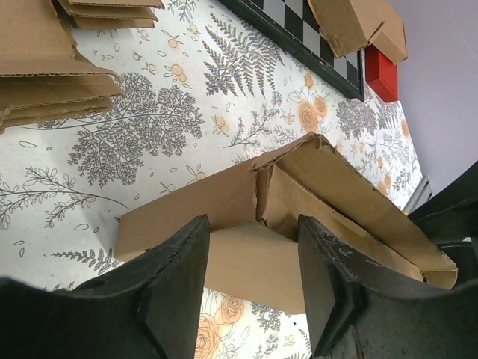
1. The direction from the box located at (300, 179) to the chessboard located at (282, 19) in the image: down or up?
up
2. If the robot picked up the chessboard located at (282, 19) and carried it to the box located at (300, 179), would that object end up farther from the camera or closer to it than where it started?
closer
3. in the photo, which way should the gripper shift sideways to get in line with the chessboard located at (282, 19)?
right
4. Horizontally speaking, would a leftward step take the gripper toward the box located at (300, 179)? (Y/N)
N.
